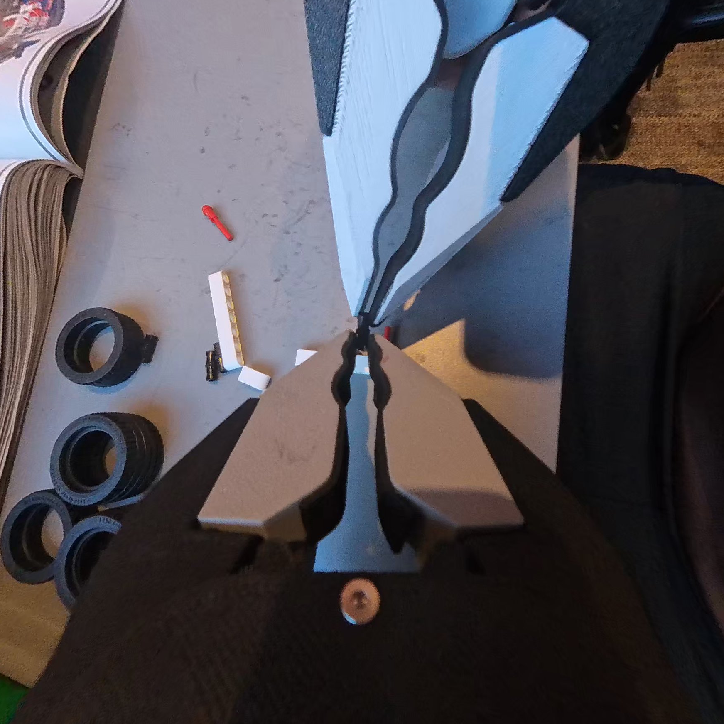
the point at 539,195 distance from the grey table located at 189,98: 22.4 cm
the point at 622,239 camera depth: 23.8 cm
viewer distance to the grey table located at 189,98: 21.9 cm
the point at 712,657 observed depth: 18.8 cm
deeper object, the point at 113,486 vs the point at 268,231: the point at 268,231
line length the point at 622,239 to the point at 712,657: 26.2 cm
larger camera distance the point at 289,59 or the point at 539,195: the point at 289,59
